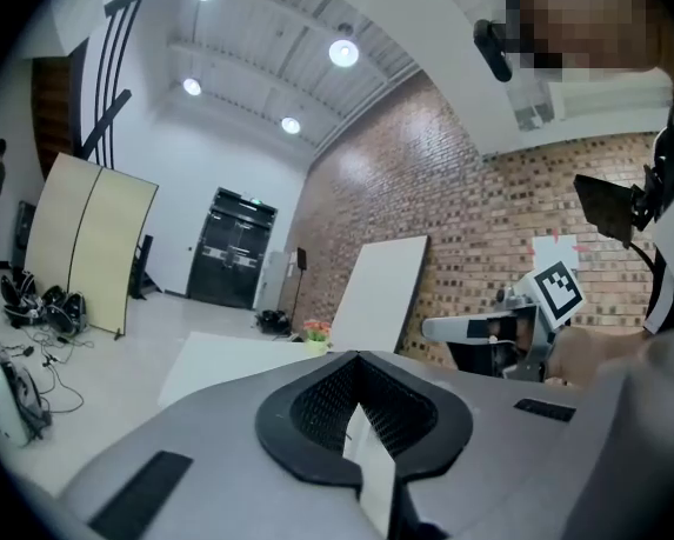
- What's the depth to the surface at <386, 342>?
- About 4.3 feet from the camera.
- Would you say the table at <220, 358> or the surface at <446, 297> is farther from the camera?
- The surface at <446, 297>, I'd say.
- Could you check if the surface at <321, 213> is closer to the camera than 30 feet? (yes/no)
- yes
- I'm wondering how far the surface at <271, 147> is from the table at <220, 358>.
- Somewhere around 21.7 feet.
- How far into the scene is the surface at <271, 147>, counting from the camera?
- It's 17.0 feet away.
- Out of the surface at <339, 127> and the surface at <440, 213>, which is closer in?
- The surface at <440, 213> is the nearer one.
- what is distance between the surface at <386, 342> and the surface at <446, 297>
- 2.0 feet or so.
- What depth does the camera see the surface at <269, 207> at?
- About 17.8 feet.
